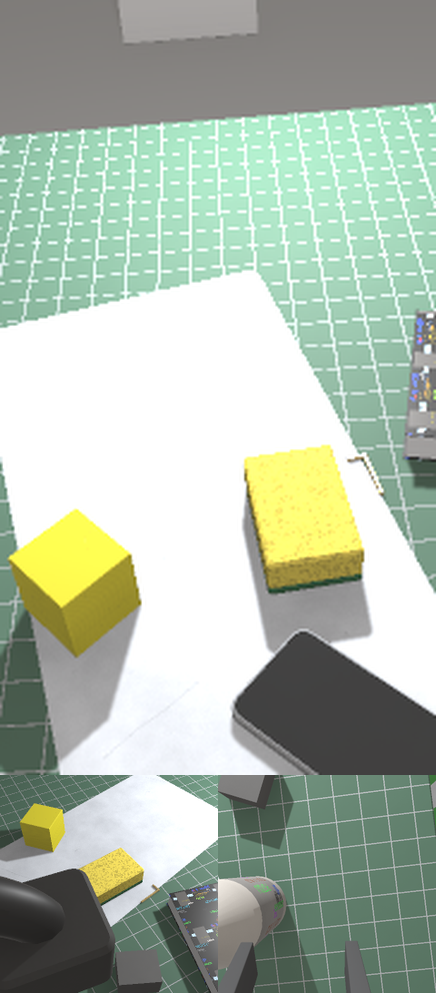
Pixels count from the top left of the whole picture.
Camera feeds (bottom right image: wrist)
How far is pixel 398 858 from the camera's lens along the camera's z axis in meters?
0.30

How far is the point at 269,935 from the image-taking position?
0.31m

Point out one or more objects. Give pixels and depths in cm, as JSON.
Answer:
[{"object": "block", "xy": [248, 775], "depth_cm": 26.8}]

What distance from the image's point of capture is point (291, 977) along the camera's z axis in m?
0.31

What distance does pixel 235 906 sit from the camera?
0.598 feet

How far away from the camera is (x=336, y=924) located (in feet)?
1.00
